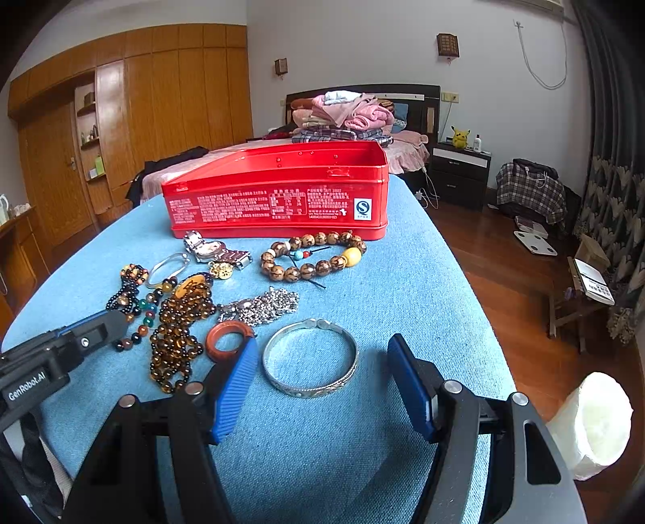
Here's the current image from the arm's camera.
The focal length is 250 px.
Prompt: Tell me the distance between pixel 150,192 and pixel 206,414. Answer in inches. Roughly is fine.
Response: They're about 67 inches apart.

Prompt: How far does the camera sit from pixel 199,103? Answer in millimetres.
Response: Depth: 2447 millimetres.

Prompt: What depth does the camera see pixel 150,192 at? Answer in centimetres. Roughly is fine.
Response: It's about 125 centimetres away.

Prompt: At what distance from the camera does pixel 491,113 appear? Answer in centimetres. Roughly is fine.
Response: About 141 centimetres.

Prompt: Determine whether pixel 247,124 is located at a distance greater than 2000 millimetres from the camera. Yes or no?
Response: yes

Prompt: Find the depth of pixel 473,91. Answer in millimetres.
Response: 1396 millimetres.

